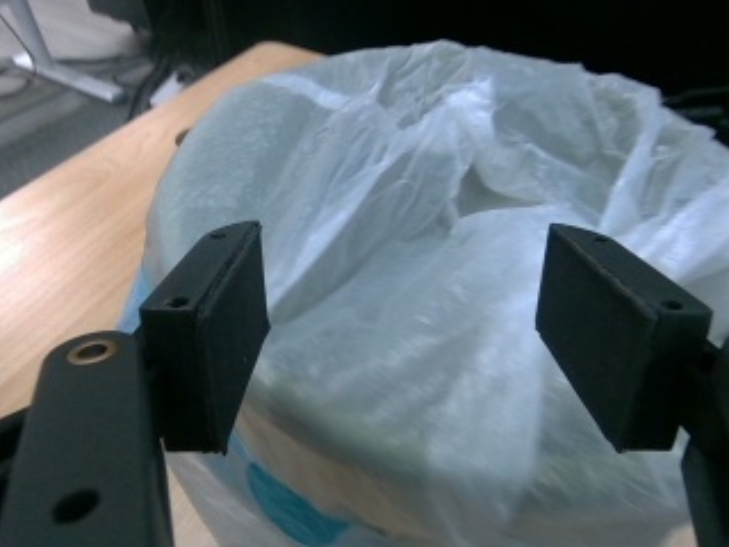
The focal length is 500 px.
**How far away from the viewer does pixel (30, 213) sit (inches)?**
Around 17 inches.

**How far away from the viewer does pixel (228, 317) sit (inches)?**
Around 3 inches.

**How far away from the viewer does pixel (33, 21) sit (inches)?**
Around 67 inches.

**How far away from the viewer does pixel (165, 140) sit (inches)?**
Around 21 inches.

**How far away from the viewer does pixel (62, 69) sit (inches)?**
Around 71 inches.

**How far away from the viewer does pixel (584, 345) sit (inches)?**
Around 4 inches.

